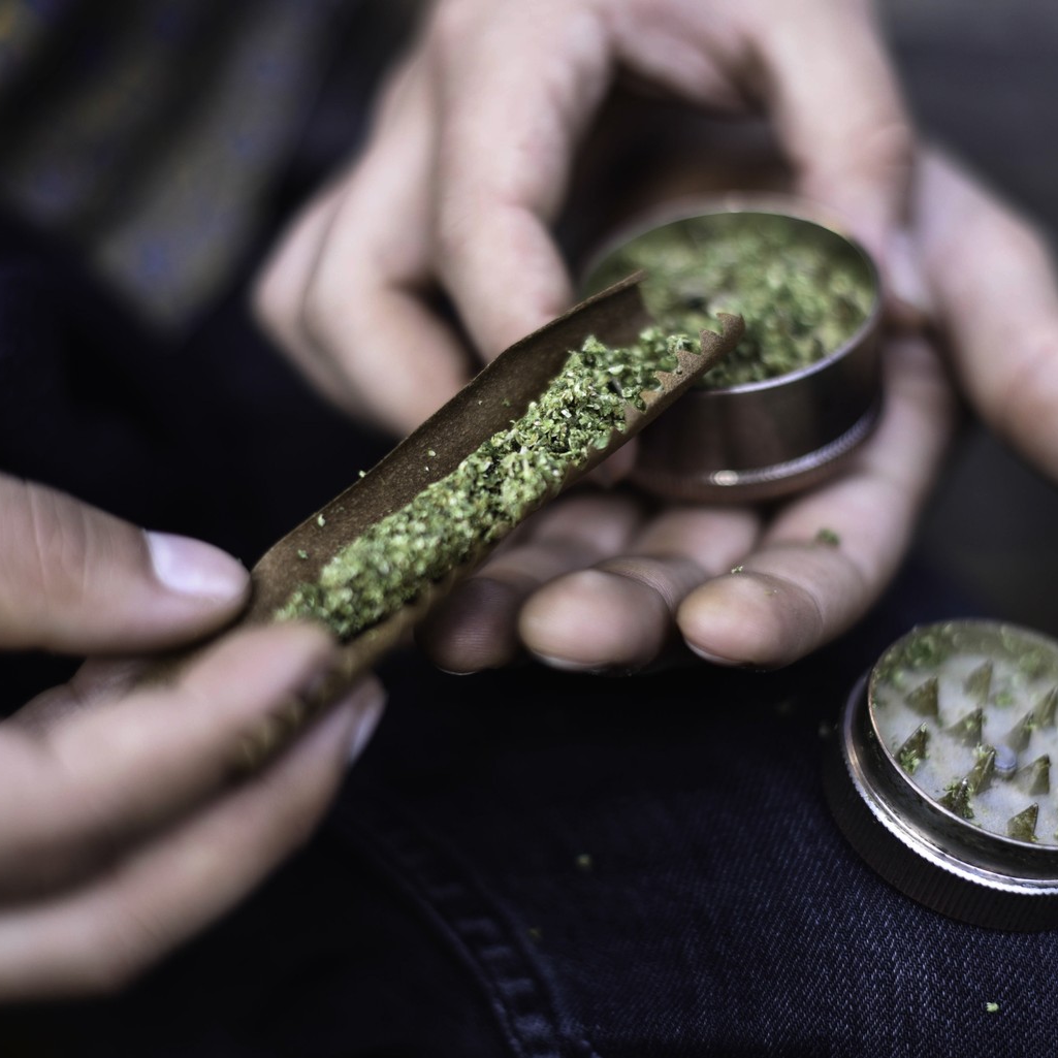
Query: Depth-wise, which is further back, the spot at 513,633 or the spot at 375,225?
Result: the spot at 375,225
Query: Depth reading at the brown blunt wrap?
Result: 0.191 m
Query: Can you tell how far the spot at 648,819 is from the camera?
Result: 0.206 m
